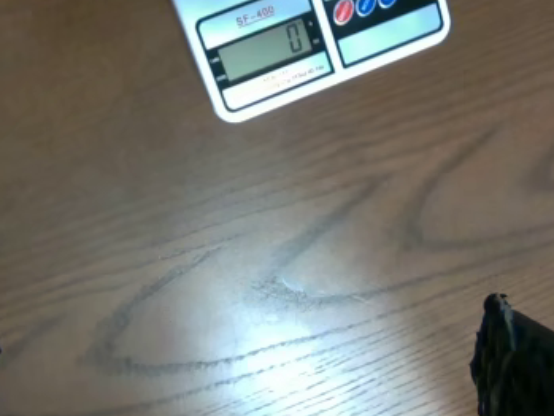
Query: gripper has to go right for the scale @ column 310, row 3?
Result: yep
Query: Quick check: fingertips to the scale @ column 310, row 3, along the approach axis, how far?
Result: Roughly 22.9 cm.
